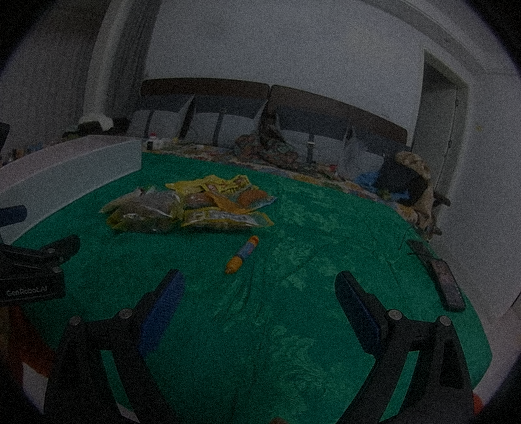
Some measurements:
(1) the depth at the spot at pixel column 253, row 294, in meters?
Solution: 0.23
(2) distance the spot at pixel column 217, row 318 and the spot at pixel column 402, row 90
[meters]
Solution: 2.15
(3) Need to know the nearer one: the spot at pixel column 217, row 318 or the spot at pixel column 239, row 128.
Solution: spot at pixel column 217, row 318
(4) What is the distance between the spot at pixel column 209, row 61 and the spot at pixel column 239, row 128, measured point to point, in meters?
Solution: 0.81
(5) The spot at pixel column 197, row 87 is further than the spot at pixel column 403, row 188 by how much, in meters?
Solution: 0.32
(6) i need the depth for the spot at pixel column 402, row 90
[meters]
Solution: 1.23
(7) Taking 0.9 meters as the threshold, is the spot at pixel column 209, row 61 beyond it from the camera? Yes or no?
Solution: yes
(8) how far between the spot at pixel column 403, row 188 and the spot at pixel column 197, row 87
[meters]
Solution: 1.81
